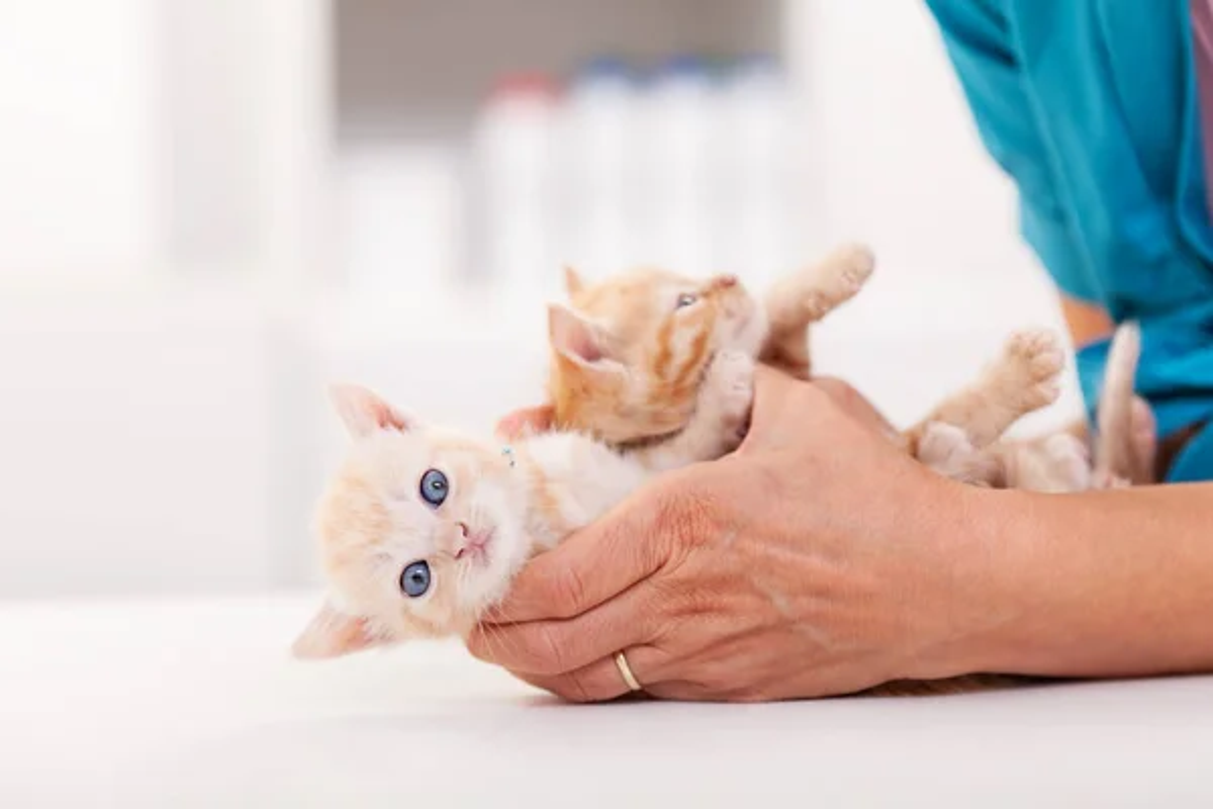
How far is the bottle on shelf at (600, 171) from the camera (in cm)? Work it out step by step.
Opposite edges: (599, 66), (599, 279)
Physical size ~ 31.3 cm
Size in pixels = 279 - 66 = 213 px
Focal length ~ 1490 px
Distance = focal length * physical size / size in pixels = 1490 * 31.3 / 213 = 219.0 cm
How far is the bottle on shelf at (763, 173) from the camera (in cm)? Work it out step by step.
Opposite edges: (753, 61), (760, 289)
Physical size ~ 33.4 cm
Size in pixels = sqrt((760 - 753)**2 + (289 - 61)**2) = 228 px
Distance = focal length * physical size / size in pixels = 1490 * 33.4 / 228 = 218.3 cm
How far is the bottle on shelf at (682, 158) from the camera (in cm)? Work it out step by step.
Opposite edges: (677, 68), (681, 272)
Physical size ~ 30.0 cm
Size in pixels = sqrt((681 - 677)**2 + (272 - 68)**2) = 204 px
Distance = focal length * physical size / size in pixels = 1490 * 30.0 / 204 = 219.1 cm
